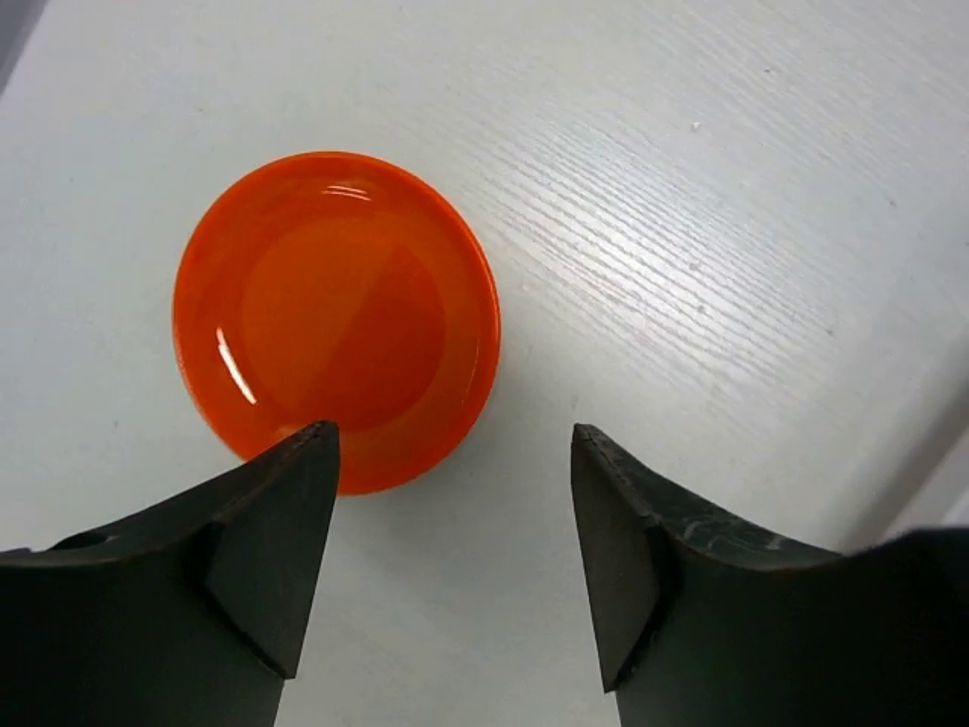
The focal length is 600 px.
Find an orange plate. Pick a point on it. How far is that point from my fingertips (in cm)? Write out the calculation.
Where the fingertips would meet: pixel (451, 436), depth ≈ 14.9 cm
Orange plate: pixel (338, 299), depth ≈ 28.4 cm
Forward = object depth - fingertip depth = 28.4 - 14.9 = 13.5 cm
Right of the fingertips ≈ -5.9 cm
Down from the fingertips ≈ -5.0 cm
Distance = √(forward² + right² + down²) = √(13.5² + (-5.9)² + (-5.0)²) = 15.6 cm
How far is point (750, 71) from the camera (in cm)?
25.6
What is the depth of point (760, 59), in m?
0.26
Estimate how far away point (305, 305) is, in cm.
28.6
